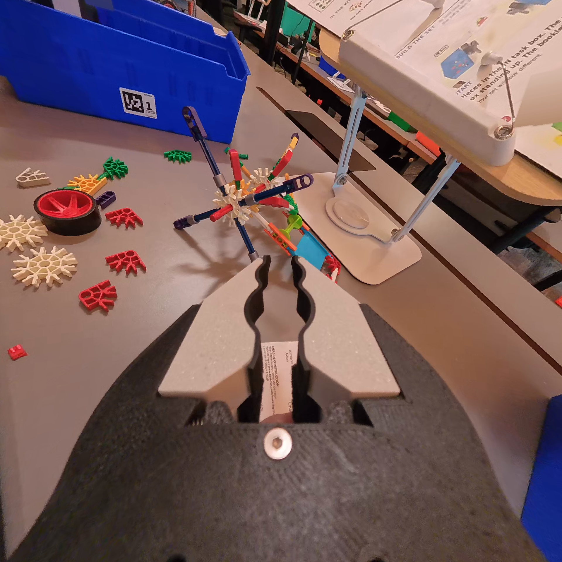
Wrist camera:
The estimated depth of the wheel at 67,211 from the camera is 0.22 m.
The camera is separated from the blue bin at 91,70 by 0.28 m.
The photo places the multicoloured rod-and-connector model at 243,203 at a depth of 0.21 m.
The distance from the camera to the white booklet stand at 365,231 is 0.36 m.
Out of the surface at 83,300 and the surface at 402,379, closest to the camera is the surface at 402,379.
